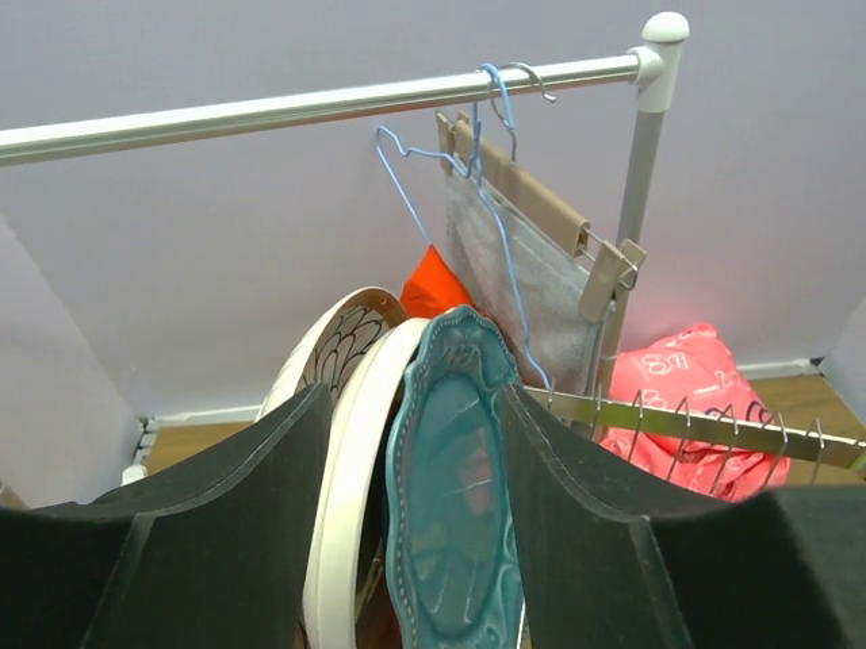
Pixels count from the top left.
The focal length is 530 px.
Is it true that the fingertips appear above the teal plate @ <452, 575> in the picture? Yep.
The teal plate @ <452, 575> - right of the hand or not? Yep.
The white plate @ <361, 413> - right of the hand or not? Nope.
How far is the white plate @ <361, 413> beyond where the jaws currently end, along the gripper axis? Approximately 28 mm.
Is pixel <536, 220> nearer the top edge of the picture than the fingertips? Yep.
